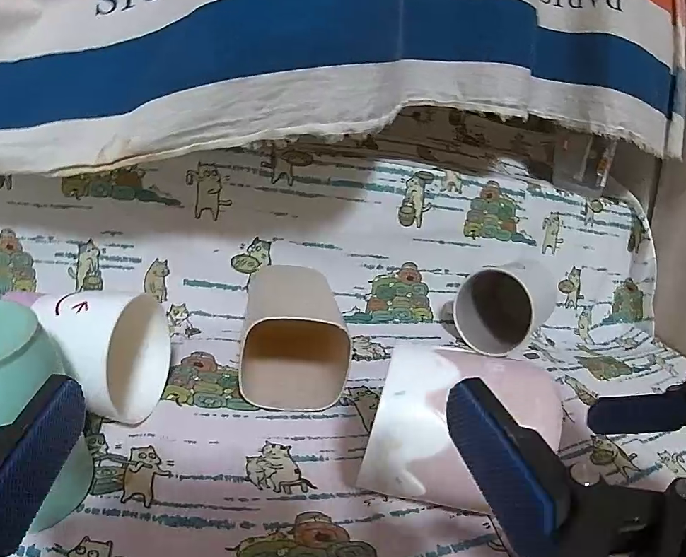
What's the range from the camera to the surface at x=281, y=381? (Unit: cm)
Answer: 30.0 cm
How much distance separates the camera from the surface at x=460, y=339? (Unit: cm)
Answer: 41.7 cm
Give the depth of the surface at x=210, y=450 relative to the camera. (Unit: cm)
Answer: 22.6 cm
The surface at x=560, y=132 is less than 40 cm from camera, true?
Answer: No
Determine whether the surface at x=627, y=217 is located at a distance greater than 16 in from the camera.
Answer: Yes
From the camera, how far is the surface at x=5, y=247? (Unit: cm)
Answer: 30.7 cm
